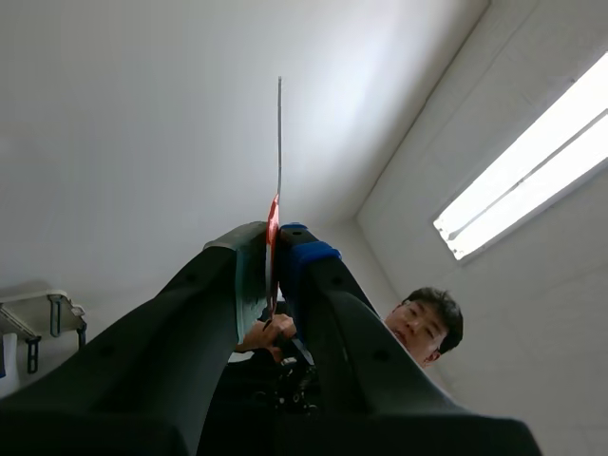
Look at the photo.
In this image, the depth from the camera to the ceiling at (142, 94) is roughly 1.19 metres.
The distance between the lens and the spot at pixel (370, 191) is 2.67 metres.
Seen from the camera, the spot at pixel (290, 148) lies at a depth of 1.79 metres.
